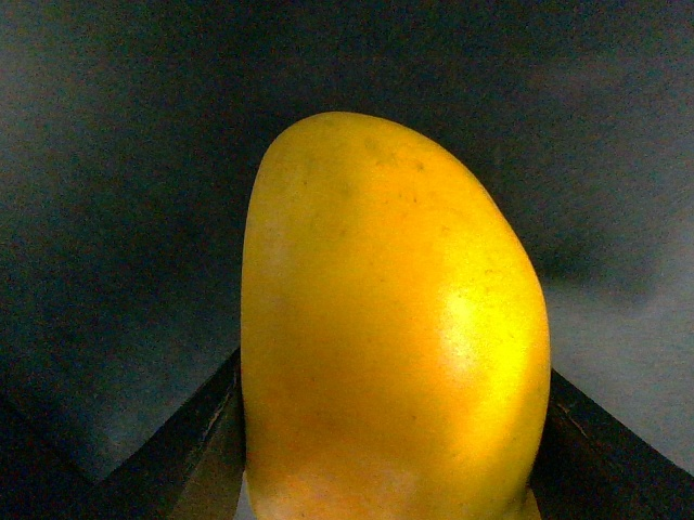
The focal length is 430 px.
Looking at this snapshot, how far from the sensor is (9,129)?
15.7 cm

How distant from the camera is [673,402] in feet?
0.347

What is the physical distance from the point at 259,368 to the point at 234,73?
0.088 meters

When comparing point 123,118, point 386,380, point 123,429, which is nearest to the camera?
point 386,380

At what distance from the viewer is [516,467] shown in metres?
0.071

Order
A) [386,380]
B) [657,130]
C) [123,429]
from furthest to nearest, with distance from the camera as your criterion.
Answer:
[123,429] > [657,130] > [386,380]

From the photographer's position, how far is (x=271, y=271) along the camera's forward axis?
0.233ft

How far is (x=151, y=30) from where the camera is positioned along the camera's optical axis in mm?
127

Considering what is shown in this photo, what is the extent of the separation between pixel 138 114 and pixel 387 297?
0.374 ft

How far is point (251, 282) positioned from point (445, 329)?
0.112 feet

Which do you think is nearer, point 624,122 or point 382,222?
point 382,222

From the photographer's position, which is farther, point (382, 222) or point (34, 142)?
point (34, 142)

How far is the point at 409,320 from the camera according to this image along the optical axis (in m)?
0.065

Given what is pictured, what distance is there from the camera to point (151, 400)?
171 millimetres

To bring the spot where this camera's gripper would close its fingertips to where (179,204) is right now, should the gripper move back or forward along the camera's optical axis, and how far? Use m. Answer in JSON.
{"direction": "forward", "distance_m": 0.041}

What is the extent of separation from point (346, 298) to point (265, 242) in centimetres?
1.8

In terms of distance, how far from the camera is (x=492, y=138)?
10.3cm

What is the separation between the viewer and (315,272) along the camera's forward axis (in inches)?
2.63

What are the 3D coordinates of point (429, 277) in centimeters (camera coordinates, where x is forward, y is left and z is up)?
(6.5, -1.2, -0.2)

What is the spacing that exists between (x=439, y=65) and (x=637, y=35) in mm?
40

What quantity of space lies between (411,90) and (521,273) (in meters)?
0.058

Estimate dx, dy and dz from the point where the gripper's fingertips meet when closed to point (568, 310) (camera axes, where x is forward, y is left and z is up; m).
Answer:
(0.008, -0.048, 0.011)

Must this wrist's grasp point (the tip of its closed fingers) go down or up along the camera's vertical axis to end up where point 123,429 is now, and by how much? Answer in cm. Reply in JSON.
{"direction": "down", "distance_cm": 4.8}

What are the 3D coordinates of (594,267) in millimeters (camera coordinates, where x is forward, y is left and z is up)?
(104, -60, 0)

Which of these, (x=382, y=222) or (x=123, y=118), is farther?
(x=123, y=118)

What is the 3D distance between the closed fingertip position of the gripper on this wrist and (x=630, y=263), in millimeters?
64

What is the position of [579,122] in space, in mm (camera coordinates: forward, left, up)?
(96, -52, 32)
